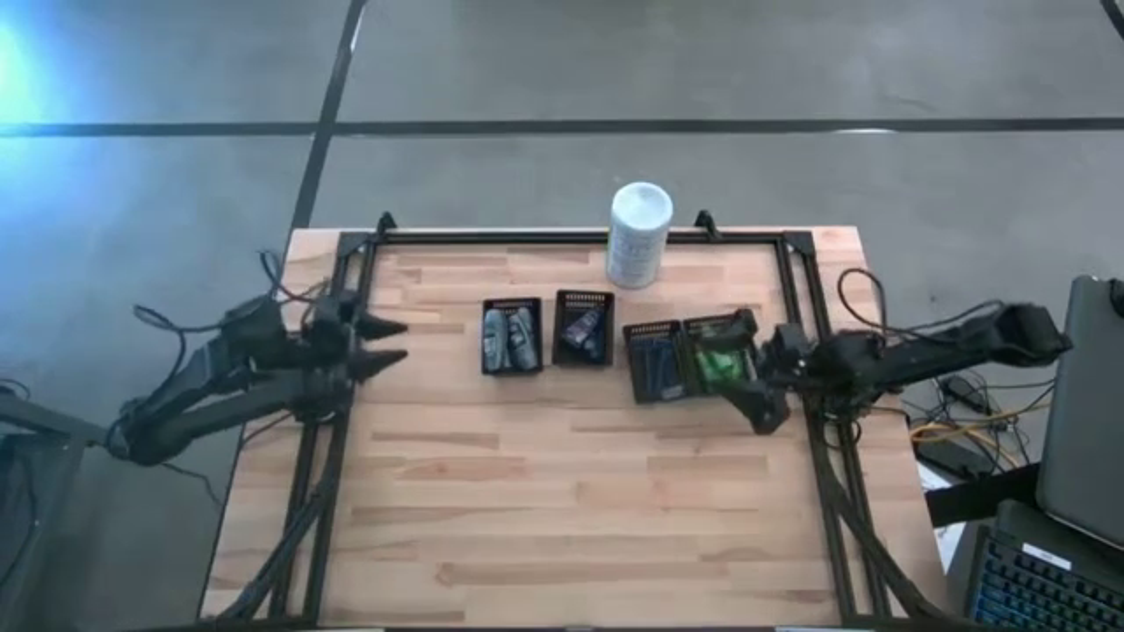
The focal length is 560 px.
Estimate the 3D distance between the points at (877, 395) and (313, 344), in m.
0.863
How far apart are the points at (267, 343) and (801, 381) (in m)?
0.728
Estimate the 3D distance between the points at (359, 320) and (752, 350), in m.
0.585
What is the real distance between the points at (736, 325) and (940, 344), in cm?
27.5
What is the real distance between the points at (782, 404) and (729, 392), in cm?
6.8
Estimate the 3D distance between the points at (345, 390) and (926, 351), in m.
0.805
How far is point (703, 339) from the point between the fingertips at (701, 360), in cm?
3.6
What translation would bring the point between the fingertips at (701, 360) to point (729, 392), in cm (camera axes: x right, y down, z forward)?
3.3, 4.1, -2.1
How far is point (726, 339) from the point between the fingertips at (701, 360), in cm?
6.2
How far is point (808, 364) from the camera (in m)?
0.730
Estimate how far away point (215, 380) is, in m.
0.752
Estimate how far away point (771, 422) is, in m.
0.732
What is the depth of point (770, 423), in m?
0.735
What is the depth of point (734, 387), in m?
0.747
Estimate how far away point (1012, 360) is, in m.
0.763
